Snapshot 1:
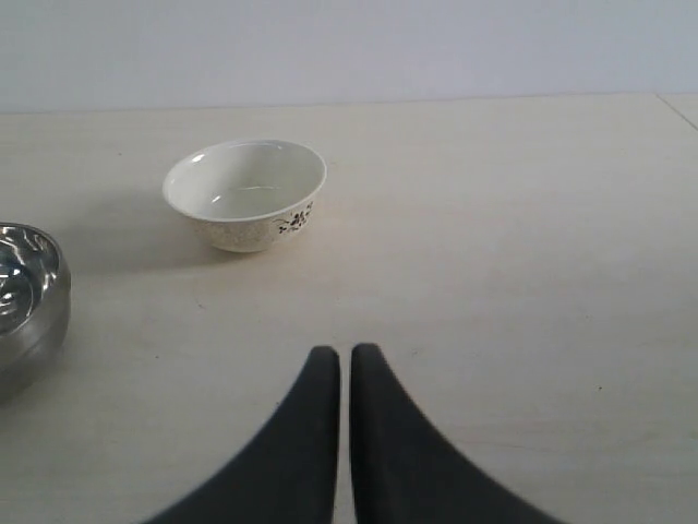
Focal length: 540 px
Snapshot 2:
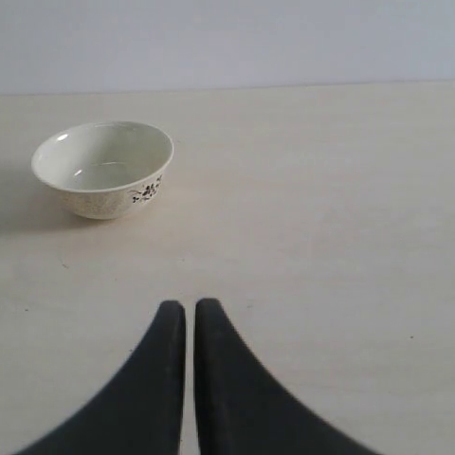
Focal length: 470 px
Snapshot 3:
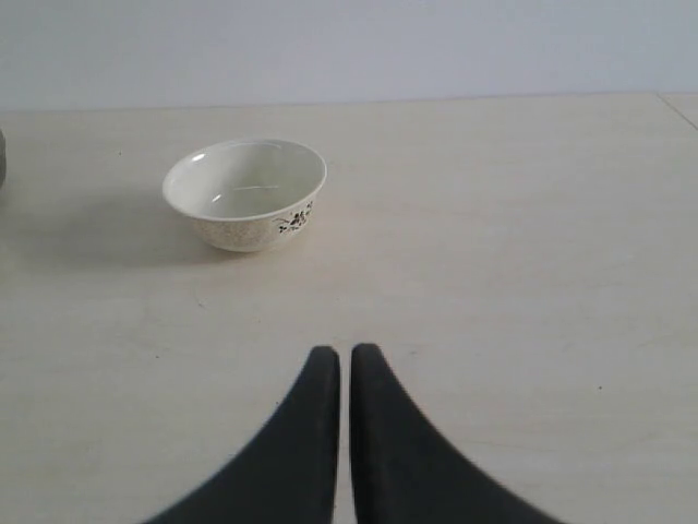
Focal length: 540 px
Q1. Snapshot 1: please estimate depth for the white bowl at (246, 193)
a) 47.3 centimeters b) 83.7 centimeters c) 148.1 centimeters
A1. a

